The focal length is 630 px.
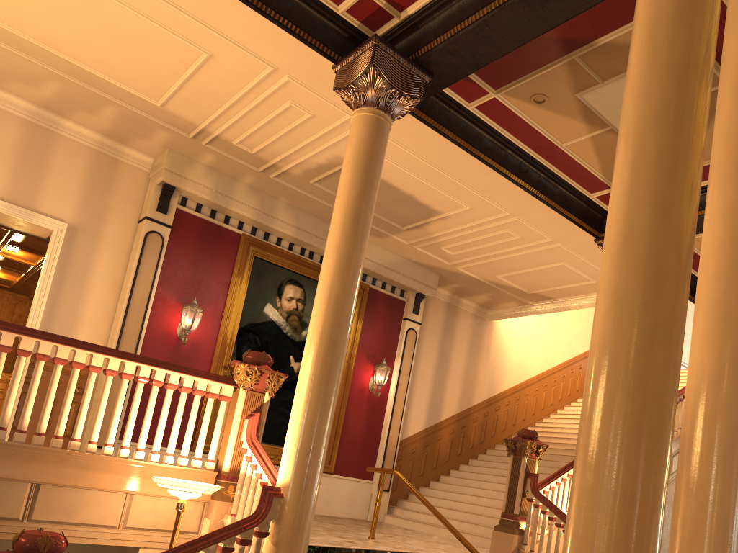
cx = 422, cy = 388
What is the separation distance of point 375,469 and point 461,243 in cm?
430

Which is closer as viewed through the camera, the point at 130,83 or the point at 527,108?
the point at 527,108

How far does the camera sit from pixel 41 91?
25.6ft

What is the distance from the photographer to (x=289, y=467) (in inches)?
196

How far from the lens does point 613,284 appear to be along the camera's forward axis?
2440 mm

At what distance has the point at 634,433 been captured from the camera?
2270mm

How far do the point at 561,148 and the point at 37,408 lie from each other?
728 centimetres

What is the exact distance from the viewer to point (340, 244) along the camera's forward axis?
5.25 meters

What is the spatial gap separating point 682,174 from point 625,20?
11.4ft

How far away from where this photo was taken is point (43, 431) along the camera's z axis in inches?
195

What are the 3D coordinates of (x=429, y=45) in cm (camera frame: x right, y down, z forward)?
(5, -293, 536)

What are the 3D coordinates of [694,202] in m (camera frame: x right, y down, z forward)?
(1.07, -0.73, 2.45)

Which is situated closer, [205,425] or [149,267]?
[205,425]

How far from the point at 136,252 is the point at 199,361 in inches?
69.3

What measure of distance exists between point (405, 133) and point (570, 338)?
951cm

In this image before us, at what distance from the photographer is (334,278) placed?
520 centimetres

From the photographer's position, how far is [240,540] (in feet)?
15.4

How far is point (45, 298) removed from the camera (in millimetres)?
8226

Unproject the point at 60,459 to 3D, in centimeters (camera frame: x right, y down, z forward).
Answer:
(-286, 57, 501)

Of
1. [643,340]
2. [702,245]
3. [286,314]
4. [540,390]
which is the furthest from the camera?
[540,390]

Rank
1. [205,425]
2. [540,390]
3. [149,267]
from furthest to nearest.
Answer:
[540,390]
[149,267]
[205,425]

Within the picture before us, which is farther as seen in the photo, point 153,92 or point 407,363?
point 407,363

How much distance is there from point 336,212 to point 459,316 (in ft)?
26.7
